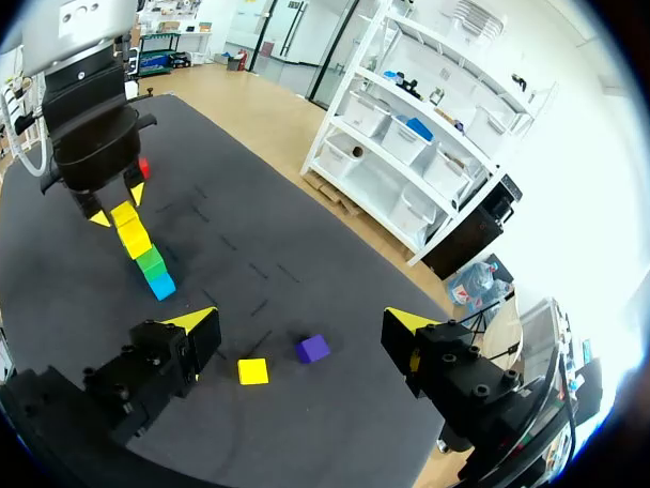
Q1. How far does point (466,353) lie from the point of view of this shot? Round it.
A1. ~6 centimeters.

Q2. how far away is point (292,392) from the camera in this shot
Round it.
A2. ~25 centimeters.

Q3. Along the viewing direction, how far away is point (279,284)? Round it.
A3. ~33 centimeters.

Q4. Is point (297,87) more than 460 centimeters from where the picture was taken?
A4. No.

